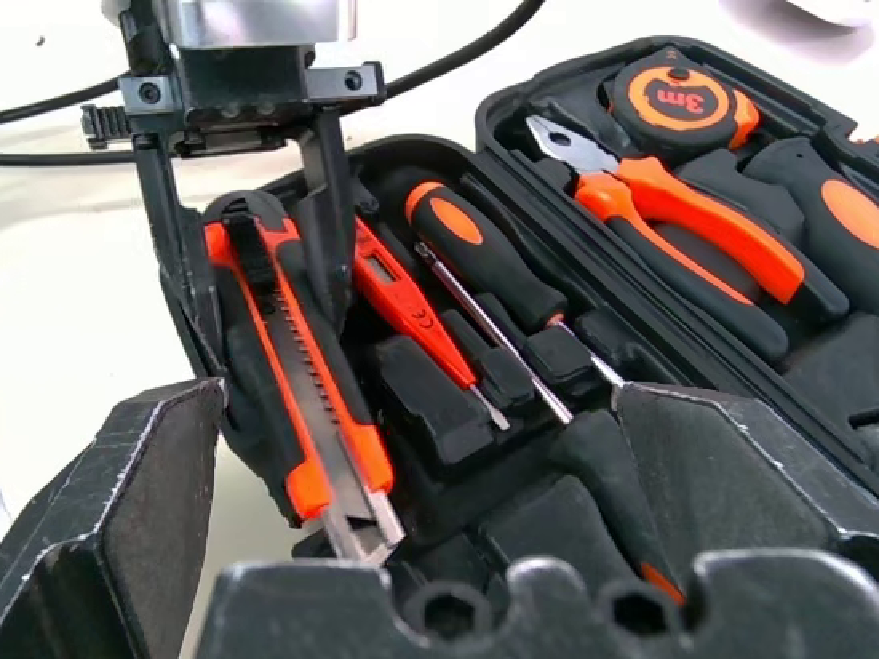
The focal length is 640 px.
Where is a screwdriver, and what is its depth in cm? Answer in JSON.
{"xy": [445, 219], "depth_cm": 25.1}
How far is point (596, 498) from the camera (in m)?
0.194
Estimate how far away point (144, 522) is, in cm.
6.8
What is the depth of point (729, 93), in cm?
29.0
